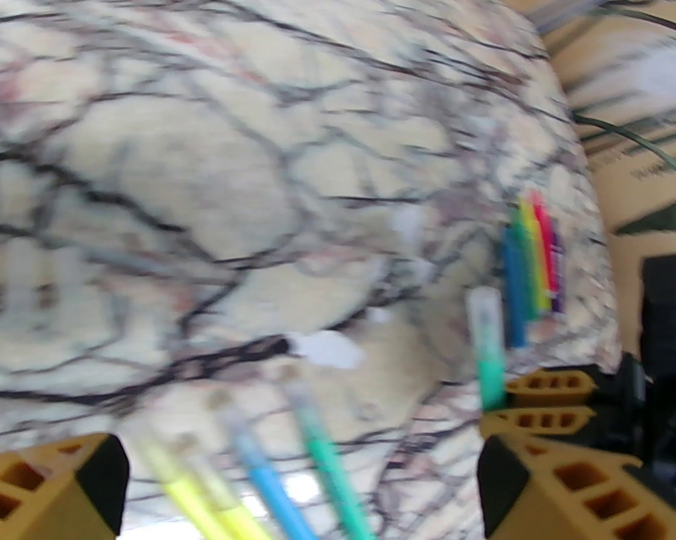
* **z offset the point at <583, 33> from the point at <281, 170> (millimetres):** 373
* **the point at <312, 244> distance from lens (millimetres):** 256
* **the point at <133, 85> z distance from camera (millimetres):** 200
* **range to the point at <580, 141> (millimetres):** 684
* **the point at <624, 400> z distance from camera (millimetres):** 181
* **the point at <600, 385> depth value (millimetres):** 199
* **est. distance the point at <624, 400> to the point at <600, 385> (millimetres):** 20
